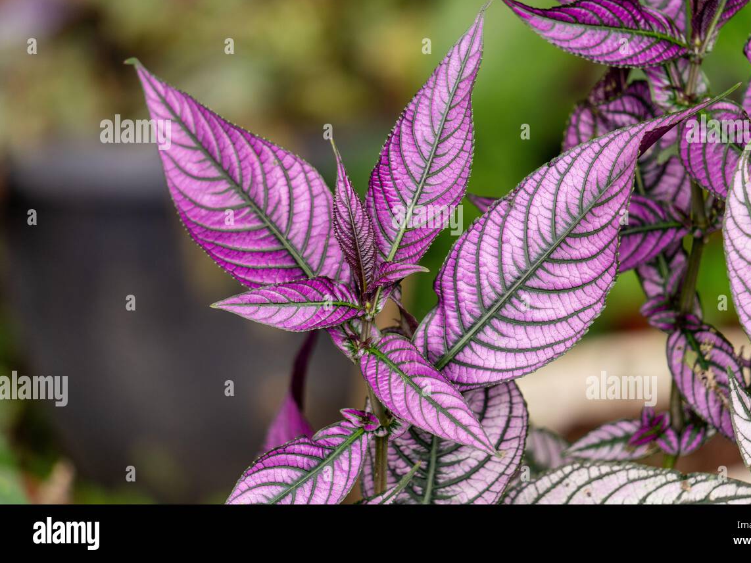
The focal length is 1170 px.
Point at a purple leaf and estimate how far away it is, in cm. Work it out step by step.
Position in the image: (534, 263)
Edges: (447, 375), (698, 106)
Size in pixels = √((698 − 447)² + (375 − 106)²) = 368 px
Real size ≈ 16.0 cm
Distance from the camera = focal length × real size / size in pixels = 1170 × 16.0 / 368 = 50.9 cm
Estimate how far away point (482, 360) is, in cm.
52.1
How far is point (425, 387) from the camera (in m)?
0.493
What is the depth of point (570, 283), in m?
0.504
